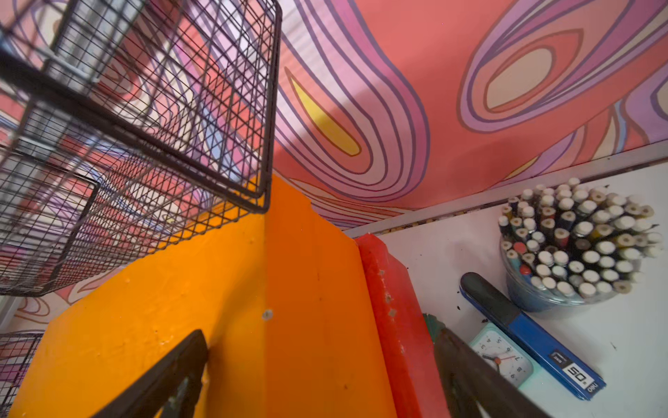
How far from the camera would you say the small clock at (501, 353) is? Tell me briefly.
Close to 28.3 centimeters.
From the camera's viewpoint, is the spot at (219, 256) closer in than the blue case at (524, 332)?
Yes
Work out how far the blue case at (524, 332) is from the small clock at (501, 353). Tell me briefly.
4.1 centimeters
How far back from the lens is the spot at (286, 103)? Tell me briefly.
Approximately 27.8 centimeters.
